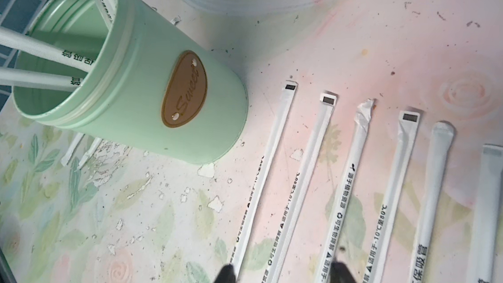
I need to point straight at the mint-green storage container at x=138, y=85. How much left/right, how much up/down, in metres? Roughly is fine. Return JSON. Use signs: + is right and down. Answer: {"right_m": -0.09, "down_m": -0.01}
From the tips of the fingers, how far forward along the approach axis is the mint-green storage container at x=138, y=85, in metres? Roughly is fine. Return JSON. Answer: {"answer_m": 0.12}
